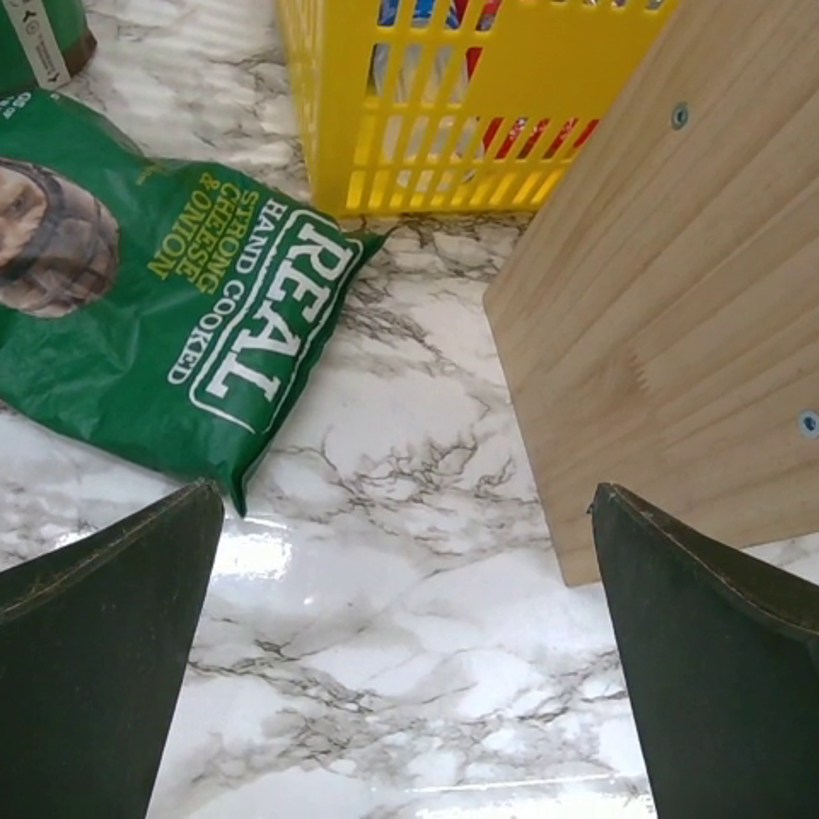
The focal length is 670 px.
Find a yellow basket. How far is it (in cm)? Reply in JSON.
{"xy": [412, 127], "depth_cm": 35.7}
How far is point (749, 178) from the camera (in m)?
0.23
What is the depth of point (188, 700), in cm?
33.1
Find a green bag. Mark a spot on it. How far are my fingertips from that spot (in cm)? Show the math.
Where the fingertips would meet: pixel (404, 502), depth: about 14.9 cm
Green bag: pixel (142, 302), depth: about 35.9 cm
Forward = object depth - fingertip depth = 35.9 - 14.9 = 21.0 cm
Right of the fingertips: about -15.0 cm
Down from the fingertips: about -8.1 cm
Distance = sqrt(forward^2 + right^2 + down^2) = sqrt(21.0^2 + (-15.0)^2 + (-8.1)^2) = 27.0 cm
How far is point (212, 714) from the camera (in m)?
0.33
